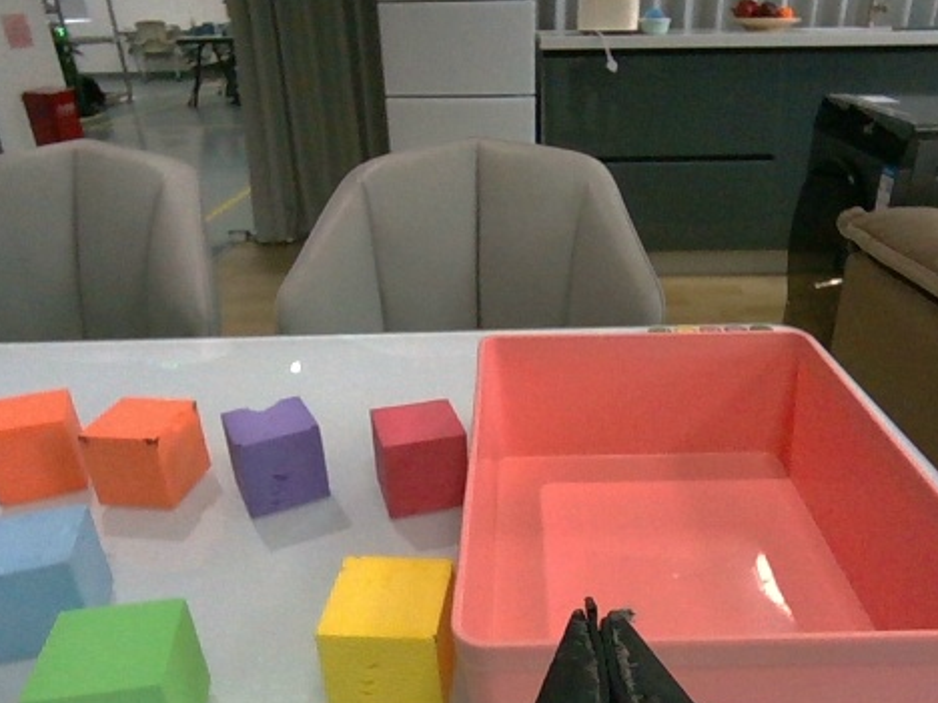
Q: If the hand sits mid-frame, which side of it, left or right, has more room to spare because of the pink bin seen at (x=708, y=483)?
A: left
Q: To stack the crimson cube seen at (x=417, y=439) on top of the purple cube seen at (x=275, y=443), which way across the picture must the crimson cube seen at (x=417, y=439) be moved, right or left?
A: left
Q: If x increases rightward in the image, is the image x of the light-blue block seen at (x=35, y=567) minus the image x of the crimson cube seen at (x=417, y=439) negative or positive?
A: negative
Q: Reading this image like a line of Arabic text, which would you reach first, the purple cube seen at (x=275, y=443) or the light-blue block seen at (x=35, y=567)?
A: the purple cube
Q: If a horizontal line swept down the image from its top edge, which would it touch first, the crimson cube seen at (x=417, y=439) or the light-blue block seen at (x=35, y=567)?
A: the crimson cube
Q: Of the left or right border of the picture, which does the pink bin seen at (x=708, y=483) sit nearer to?
A: right
